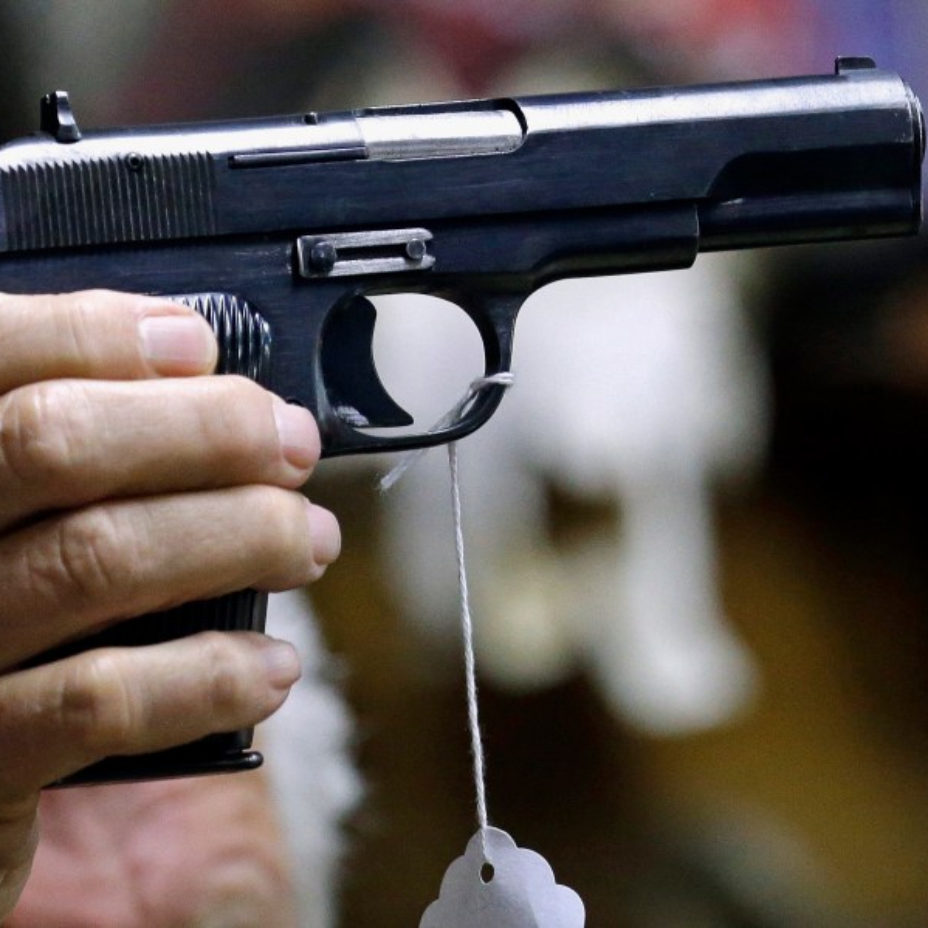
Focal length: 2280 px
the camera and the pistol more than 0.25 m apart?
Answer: Yep.
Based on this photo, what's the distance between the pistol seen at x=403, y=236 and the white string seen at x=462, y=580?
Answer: About 0.066 m.
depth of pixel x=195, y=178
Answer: About 0.411 m.
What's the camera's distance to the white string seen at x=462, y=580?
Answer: About 0.430 m.
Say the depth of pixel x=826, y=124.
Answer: About 0.426 m.
